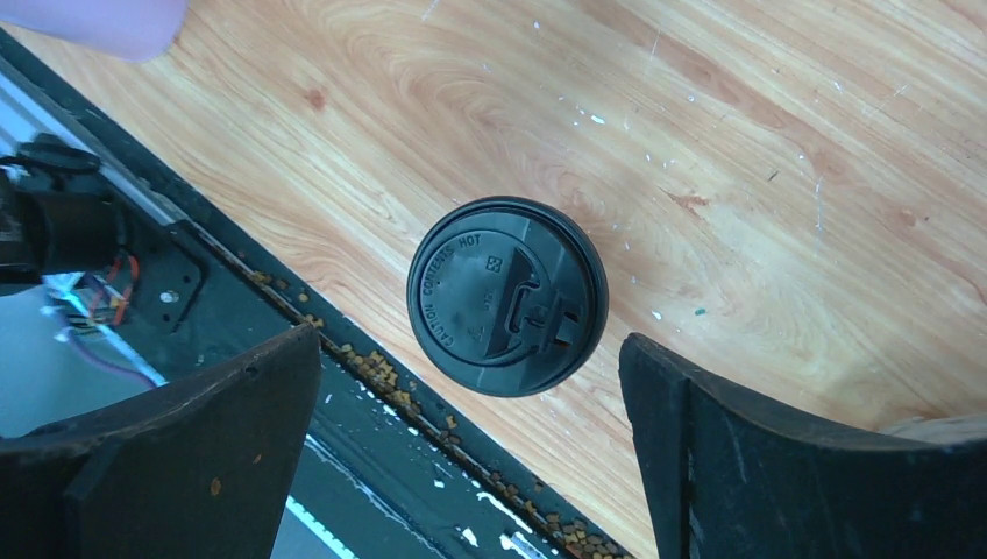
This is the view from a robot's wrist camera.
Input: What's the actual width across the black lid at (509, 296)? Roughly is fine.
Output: 9 cm
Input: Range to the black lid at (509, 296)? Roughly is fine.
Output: 21 cm
